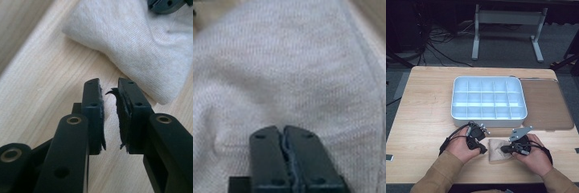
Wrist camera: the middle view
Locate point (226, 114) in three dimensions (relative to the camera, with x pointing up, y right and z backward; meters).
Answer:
(-0.005, -0.018, -0.098)

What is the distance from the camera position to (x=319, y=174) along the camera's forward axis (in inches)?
2.73

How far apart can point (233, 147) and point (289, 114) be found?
0.059 ft

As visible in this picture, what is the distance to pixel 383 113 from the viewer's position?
0.360ft

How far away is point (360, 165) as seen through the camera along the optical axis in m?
0.101

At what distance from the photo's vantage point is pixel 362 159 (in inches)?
4.01

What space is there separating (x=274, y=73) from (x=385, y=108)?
36 mm

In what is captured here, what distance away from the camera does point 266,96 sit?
0.327 feet

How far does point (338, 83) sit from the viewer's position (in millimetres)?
106

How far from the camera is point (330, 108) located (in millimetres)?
104

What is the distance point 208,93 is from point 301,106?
0.026 m

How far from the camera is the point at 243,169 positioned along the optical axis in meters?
0.096

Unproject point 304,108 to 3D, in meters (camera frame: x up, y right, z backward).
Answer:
(-0.003, 0.004, -0.102)

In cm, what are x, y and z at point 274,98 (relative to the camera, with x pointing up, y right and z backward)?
(-0.1, -0.4, -10.0)

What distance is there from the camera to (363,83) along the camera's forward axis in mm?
109
